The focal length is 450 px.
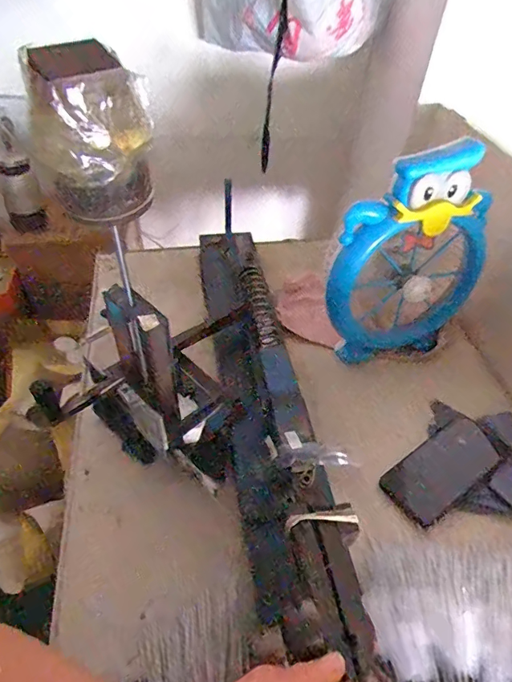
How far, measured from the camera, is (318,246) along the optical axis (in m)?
0.93

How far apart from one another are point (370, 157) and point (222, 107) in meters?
0.45

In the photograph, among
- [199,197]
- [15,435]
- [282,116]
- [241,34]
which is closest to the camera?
[15,435]

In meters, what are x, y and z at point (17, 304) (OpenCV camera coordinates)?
(-0.265, -0.040, 0.499)

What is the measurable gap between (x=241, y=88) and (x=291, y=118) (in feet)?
0.43

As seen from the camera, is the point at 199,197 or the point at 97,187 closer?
the point at 97,187

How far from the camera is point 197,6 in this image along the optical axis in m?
0.81

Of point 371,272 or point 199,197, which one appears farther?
point 199,197

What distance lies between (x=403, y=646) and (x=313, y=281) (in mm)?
559

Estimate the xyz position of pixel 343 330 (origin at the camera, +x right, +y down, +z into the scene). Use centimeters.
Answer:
(13.3, -1.5, 68.9)

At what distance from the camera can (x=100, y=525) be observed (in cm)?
50.2

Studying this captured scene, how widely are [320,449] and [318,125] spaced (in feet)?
3.07

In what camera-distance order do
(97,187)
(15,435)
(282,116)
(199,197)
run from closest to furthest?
(97,187), (15,435), (282,116), (199,197)

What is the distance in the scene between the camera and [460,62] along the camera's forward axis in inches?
31.70

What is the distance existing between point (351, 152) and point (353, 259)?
0.74 m

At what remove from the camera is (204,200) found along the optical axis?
1275mm

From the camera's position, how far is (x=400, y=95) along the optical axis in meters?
1.09

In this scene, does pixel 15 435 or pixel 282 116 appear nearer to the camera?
pixel 15 435

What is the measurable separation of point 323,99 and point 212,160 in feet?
0.98

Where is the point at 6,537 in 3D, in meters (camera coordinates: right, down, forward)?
(-0.332, 0.262, 0.598)

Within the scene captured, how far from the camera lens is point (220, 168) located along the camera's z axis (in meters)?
1.19

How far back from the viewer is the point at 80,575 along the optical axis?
45.9 centimetres

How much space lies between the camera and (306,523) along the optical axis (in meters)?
0.35
